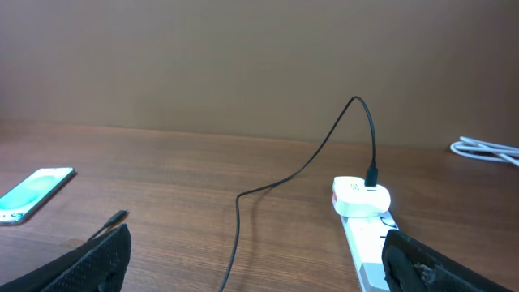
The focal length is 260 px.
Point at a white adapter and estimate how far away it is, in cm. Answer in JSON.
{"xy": [361, 202], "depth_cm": 33.0}
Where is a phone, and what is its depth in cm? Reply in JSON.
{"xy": [20, 202], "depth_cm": 39.9}
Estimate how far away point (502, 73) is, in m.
0.503
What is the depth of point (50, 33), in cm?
62.6
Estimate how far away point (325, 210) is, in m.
0.393
